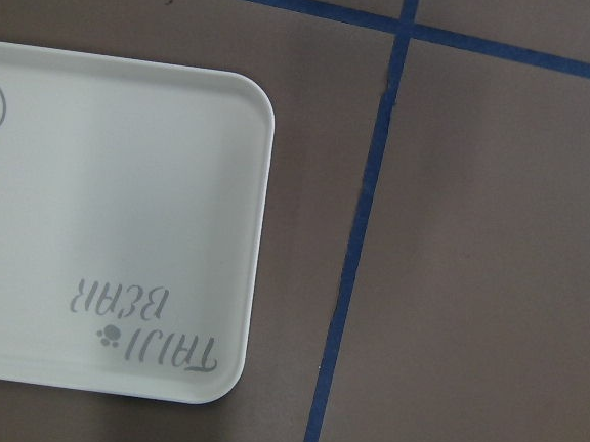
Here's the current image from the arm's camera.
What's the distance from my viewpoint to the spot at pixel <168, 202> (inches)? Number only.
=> 12.9
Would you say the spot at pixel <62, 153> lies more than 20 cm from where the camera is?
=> Yes.
